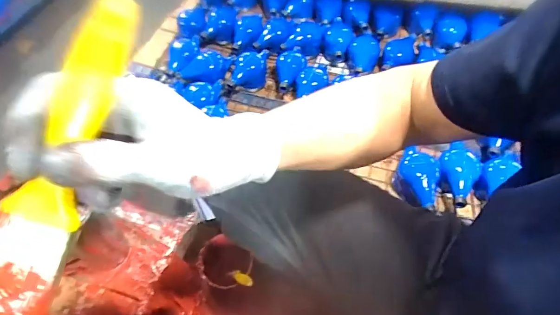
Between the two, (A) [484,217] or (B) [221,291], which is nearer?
(A) [484,217]

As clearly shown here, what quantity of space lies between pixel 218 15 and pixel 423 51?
0.559m

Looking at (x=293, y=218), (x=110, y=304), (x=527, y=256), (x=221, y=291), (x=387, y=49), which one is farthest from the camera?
(x=387, y=49)

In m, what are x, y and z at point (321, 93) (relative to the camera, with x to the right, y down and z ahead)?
(0.039, -0.061, 0.343)

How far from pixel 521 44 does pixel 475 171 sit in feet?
1.692

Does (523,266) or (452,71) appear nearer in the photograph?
(523,266)

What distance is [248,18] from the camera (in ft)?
3.331

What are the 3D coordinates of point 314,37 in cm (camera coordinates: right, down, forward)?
(9.3, -32.5, 98.4)

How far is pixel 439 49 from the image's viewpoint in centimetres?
96.9

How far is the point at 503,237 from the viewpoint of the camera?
25.0 centimetres

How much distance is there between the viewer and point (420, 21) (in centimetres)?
105.0

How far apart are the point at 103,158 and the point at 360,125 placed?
216 millimetres

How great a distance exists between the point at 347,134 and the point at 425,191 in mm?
467

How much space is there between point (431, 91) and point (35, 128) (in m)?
0.290

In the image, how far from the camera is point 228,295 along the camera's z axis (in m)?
0.683

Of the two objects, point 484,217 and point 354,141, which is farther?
point 354,141

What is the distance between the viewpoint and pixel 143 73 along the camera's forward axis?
95.8cm

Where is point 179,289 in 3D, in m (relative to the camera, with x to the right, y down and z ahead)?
(-0.163, 0.213, 0.587)

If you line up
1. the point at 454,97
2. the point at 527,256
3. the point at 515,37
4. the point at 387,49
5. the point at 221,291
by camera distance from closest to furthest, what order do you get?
the point at 527,256 < the point at 515,37 < the point at 454,97 < the point at 221,291 < the point at 387,49

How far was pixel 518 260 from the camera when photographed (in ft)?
0.761

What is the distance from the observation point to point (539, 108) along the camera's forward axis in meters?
0.241

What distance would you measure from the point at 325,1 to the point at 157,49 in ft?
1.626

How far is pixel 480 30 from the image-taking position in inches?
35.76
